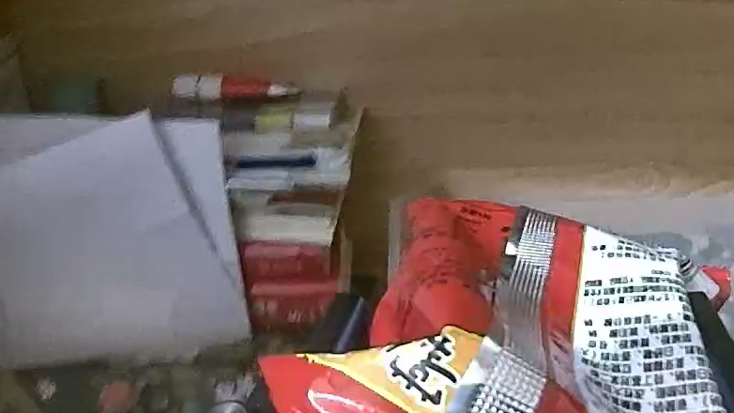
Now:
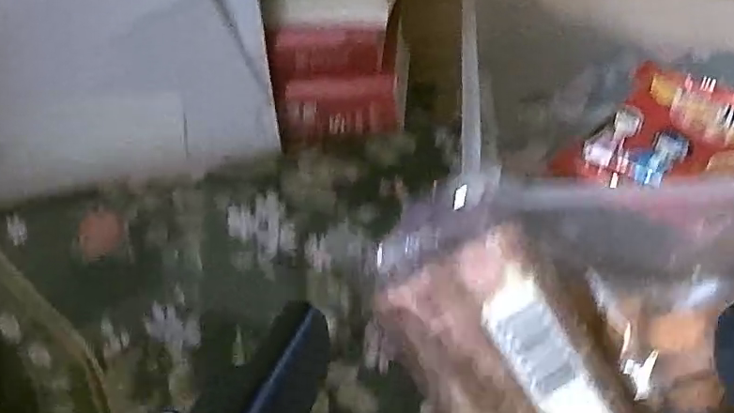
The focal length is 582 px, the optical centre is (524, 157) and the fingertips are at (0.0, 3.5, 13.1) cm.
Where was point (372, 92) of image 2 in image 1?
[321, 290]
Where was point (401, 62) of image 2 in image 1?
[345, 257]
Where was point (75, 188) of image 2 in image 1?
[90, 359]
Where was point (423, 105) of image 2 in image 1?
[363, 292]
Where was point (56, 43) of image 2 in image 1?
[72, 245]
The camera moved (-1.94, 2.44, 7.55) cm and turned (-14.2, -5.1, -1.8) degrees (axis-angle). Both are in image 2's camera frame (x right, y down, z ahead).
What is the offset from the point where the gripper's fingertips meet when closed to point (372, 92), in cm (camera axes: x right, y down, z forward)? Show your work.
Same point in image 1: (321, 290)
Lens distortion: too large to triangulate
Estimated depth ≈ 27.0 cm
Right of the camera ≈ -7.3 cm
Down from the camera ≈ -3.1 cm
Offset = (right, down, depth) − fingertips = (-7.3, -3.1, 27.0) − (0.0, 3.5, 13.1) = (-7.3, -6.6, 13.9) cm
Between the fingers? no
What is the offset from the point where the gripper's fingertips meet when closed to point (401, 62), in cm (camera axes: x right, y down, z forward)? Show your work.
Same point in image 1: (345, 257)
Lens distortion: too large to triangulate
Estimated depth ≈ 30.4 cm
Right of the camera ≈ -6.6 cm
Down from the camera ≈ -5.1 cm
Offset = (right, down, depth) − fingertips = (-6.6, -5.1, 30.4) − (0.0, 3.5, 13.1) = (-6.6, -8.6, 17.3) cm
Between the fingers? no
